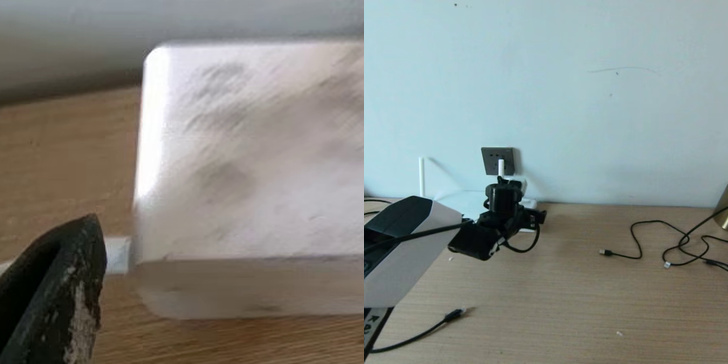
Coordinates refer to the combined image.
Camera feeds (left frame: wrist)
> Tell me if the point at (45,62) is farther away than the point at (210,330). Answer yes or no.
Yes
> How far is the point at (45,62) away from the point at (342,4)? Reply in plain English.
The distance separating the point at (45,62) and the point at (342,4) is roughly 78 millimeters.
> Guess how far the point at (212,344) is from the lens. Reply in plain English.
The depth of the point at (212,344) is 169 millimeters.
> I need to know which is nearer the camera, the point at (98,17) or the point at (266,314). Reply in plain English.
Out of the point at (98,17) and the point at (266,314), closest to the camera is the point at (266,314).
> Estimate, in the real 3D scene, the distance from the point at (23,75) to the point at (212,344). Reply in plain English.
Taking depth into account, the point at (23,75) and the point at (212,344) are 88 millimeters apart.
> Depth to the point at (342,4), please. Reply in plain English.
Along the camera's viewing axis, the point at (342,4) is 206 millimeters out.
> what depth is the point at (23,75) at
Reply in plain English.
Seen from the camera, the point at (23,75) lies at a depth of 209 millimeters.
